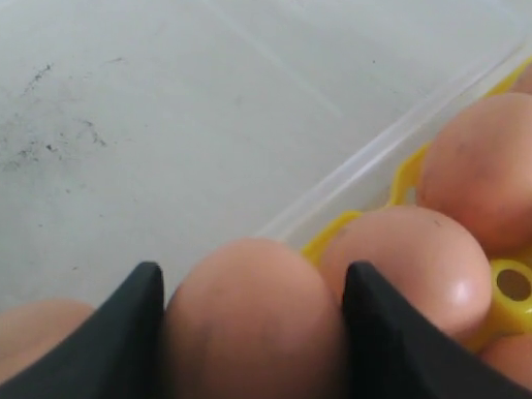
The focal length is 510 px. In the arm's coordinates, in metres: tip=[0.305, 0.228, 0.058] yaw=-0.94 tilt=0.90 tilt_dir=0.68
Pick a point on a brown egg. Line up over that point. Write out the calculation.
Brown egg: at (249, 351)
Spot straight below the gripper: (255, 300)
Offset right in the image ≈ 0.000 m
Offset up in the image ≈ -0.017 m
Image right, in the arm's axes = (cos(yaw), sin(yaw)) = (cos(-0.94), sin(-0.94)) = (0.590, -0.808)
Image up, in the arm's axes = (-sin(yaw), cos(yaw)) = (0.808, 0.590)
Move = offset right × image right + offset up × image up = 0.000 × (0.590, -0.808) + (-0.017) × (0.808, 0.590) = (-0.014, -0.010) m
New position = tip + move = (0.305, 0.228) + (-0.014, -0.010) = (0.291, 0.218) m
Length of the move = √((-0.014)² + (-0.010)²) = 0.017 m
Already lined up (within 0.02 m)? 0.017 < 0.02, so yes
